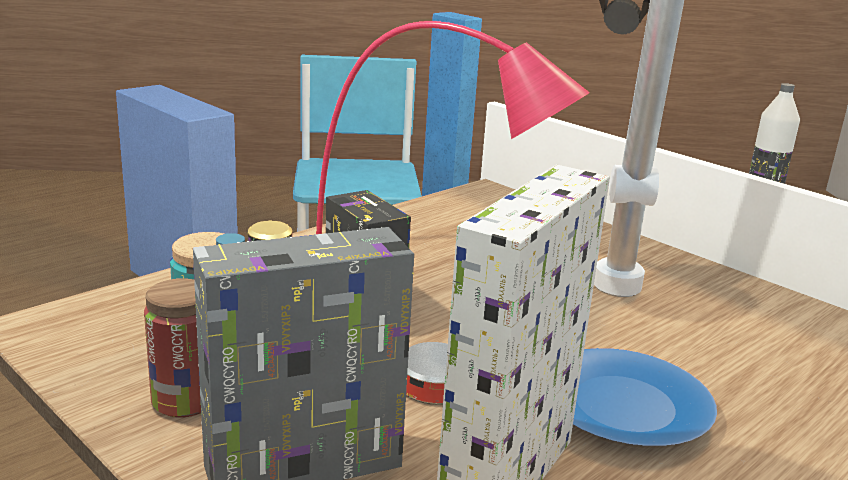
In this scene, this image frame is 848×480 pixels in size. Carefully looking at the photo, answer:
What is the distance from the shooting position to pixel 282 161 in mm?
4407

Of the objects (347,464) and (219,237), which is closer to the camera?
(347,464)

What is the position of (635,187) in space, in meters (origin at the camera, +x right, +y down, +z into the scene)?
(0.286, -0.071, 1.162)

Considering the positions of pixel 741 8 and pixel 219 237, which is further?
pixel 741 8

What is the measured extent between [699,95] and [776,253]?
3402 millimetres

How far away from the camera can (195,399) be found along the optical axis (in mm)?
887

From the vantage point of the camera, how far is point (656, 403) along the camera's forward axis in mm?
965

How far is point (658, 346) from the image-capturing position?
3.591 ft

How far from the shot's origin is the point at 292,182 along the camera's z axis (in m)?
4.359

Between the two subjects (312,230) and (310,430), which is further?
(312,230)

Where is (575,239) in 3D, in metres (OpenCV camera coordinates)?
(0.130, 0.000, 0.736)

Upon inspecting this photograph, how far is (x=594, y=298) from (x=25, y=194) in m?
3.495

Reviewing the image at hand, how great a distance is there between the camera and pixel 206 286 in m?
0.686

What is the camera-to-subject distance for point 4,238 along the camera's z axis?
3529 millimetres

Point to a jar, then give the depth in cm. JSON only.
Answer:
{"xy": [173, 348], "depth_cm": 85.6}

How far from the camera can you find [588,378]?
100.5cm

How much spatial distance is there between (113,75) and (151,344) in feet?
11.923

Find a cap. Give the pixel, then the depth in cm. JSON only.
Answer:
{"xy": [622, 16], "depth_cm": 137.4}

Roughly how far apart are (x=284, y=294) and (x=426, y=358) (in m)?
0.290
